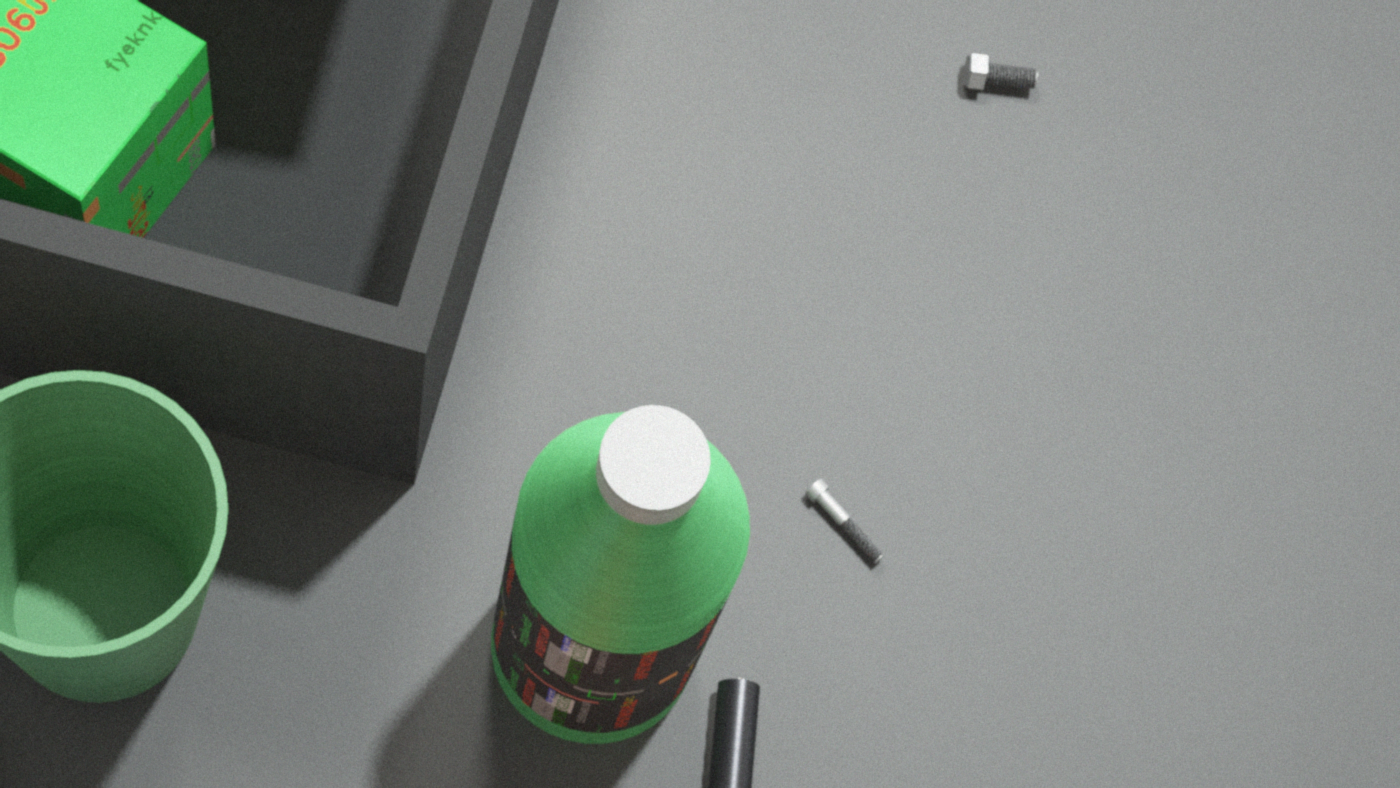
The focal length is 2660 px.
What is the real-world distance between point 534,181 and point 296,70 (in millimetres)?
94

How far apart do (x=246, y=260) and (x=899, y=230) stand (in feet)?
0.768

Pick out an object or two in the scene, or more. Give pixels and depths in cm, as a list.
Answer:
- bottle [616,573]: 74.7 cm

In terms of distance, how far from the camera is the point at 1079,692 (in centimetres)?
90.9

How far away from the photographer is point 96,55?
2.824ft

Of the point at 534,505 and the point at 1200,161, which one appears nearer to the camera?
the point at 534,505

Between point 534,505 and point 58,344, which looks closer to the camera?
point 534,505

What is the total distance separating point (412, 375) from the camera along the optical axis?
81.3 cm

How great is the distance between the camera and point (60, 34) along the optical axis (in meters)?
0.862

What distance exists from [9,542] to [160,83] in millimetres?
156

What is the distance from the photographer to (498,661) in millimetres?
871

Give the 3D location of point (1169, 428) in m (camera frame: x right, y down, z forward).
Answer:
(0.168, 0.012, 0.950)

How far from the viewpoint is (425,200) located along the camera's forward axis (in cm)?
94.1

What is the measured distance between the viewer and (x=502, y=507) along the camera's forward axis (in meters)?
0.907

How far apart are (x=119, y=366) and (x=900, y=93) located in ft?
1.006

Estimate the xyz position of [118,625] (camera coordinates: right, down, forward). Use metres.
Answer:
(-0.191, 0.076, 0.871)

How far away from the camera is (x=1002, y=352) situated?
0.952 metres

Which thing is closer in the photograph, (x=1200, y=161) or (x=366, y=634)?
(x=366, y=634)
